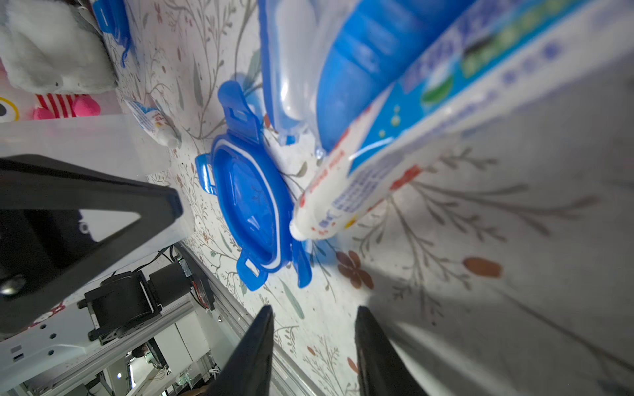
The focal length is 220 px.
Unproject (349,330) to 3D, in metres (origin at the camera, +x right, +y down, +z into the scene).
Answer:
(0.018, 0.066, 0.115)

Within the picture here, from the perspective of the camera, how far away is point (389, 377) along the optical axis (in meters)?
0.061

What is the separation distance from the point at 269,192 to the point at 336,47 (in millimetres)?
69

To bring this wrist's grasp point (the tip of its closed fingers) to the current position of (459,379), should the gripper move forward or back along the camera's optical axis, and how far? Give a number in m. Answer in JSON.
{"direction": "back", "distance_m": 0.019}

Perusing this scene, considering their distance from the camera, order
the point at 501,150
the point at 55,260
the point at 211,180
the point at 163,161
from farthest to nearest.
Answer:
the point at 163,161 > the point at 211,180 > the point at 55,260 > the point at 501,150

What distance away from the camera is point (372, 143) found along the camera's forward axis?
49 mm

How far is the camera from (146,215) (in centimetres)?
10.2

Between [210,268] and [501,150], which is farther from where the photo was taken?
[210,268]

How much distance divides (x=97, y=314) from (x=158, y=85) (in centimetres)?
32.0

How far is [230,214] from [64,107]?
56.6cm

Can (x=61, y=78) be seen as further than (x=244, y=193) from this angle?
Yes

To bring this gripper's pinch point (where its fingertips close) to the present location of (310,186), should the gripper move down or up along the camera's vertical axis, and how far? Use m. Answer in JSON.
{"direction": "up", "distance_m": 0.053}

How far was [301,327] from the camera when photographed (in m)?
0.156

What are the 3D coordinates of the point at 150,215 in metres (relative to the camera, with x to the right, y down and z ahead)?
(-0.076, 0.009, 0.103)

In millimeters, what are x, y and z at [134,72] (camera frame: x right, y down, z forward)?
(-234, -146, 287)

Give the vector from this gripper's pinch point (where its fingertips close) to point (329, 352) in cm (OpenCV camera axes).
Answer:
(0.8, 4.2, 4.3)

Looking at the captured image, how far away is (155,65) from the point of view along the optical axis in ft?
0.696

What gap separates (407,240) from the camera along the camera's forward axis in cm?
7.4

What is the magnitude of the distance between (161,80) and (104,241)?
6.92 inches

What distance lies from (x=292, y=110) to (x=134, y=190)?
80 mm

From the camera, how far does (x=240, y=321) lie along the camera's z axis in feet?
0.945

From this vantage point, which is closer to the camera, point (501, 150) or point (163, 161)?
point (501, 150)

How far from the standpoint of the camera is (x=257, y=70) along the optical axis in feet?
0.335

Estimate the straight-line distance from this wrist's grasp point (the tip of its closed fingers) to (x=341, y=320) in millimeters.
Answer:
29

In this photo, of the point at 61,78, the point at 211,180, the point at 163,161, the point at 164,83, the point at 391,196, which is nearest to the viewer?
the point at 391,196

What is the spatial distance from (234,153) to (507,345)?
127mm

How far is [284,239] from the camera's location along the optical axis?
116 mm
